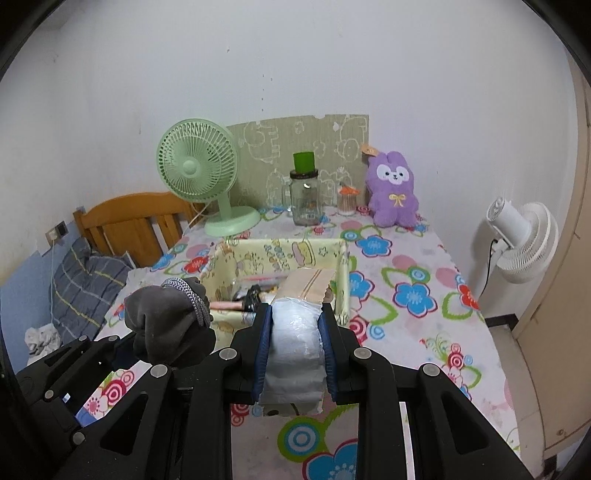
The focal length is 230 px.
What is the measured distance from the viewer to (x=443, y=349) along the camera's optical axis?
0.804 feet

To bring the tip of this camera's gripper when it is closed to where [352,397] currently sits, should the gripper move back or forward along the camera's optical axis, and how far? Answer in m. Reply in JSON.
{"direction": "back", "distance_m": 0.064}

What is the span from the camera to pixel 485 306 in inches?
33.20

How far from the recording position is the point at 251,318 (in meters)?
0.222

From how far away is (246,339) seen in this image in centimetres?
8.7

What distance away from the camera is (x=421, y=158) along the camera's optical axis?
0.561 m

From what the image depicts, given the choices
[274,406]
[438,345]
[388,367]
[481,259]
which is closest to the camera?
[388,367]

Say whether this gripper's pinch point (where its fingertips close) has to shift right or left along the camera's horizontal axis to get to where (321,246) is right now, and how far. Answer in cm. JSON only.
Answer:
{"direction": "right", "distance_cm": 3.9}

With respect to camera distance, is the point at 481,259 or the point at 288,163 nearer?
the point at 288,163

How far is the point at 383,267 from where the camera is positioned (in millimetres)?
413

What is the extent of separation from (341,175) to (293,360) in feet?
2.058

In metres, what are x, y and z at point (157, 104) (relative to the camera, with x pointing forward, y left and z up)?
(0.555, 0.471, 0.512)

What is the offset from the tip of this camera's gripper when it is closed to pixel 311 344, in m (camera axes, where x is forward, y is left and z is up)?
(-0.032, -0.007, -0.005)

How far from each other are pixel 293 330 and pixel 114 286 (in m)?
0.982

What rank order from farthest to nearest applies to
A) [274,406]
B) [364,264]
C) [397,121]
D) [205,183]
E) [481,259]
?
[481,259]
[397,121]
[205,183]
[364,264]
[274,406]

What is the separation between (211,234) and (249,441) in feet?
1.723

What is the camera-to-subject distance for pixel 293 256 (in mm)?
349

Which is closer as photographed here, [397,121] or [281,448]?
[281,448]

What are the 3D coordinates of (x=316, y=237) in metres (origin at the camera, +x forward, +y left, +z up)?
(0.535, -0.054, 0.037)

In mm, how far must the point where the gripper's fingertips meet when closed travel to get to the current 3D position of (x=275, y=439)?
176

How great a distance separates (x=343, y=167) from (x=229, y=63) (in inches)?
18.77

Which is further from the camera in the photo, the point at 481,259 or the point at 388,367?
the point at 481,259

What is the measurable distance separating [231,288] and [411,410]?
0.330m

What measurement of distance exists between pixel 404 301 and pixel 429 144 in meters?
0.497

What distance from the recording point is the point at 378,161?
0.547m

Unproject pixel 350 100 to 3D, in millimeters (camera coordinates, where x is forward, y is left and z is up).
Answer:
(509, -156, 420)

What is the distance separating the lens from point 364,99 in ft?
1.642
